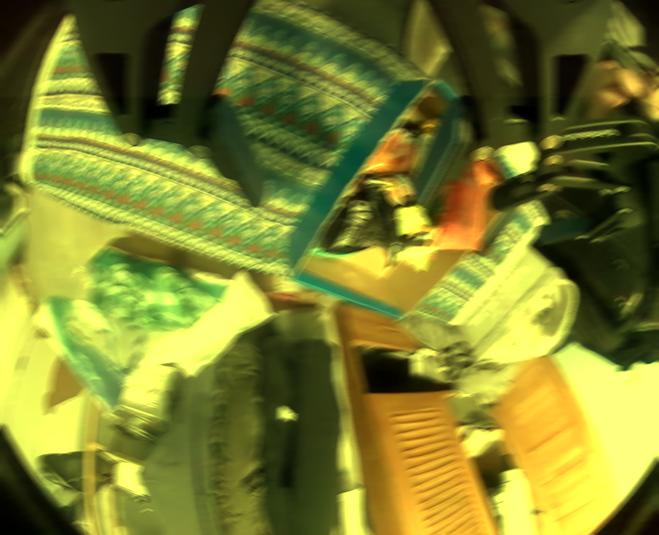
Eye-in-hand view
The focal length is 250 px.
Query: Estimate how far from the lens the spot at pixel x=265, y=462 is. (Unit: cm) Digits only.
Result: 39.5
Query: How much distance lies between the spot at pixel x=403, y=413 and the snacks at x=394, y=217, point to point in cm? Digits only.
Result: 69.4
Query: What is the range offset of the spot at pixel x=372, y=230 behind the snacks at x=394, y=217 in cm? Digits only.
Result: 7.5
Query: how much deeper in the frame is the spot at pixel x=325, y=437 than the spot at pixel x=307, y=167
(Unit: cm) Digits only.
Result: 14.4
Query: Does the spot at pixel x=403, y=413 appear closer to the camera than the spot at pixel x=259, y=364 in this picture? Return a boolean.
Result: false
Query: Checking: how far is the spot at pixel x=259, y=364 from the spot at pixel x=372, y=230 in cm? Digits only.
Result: 39.4
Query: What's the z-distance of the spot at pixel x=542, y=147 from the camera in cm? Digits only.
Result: 8.2
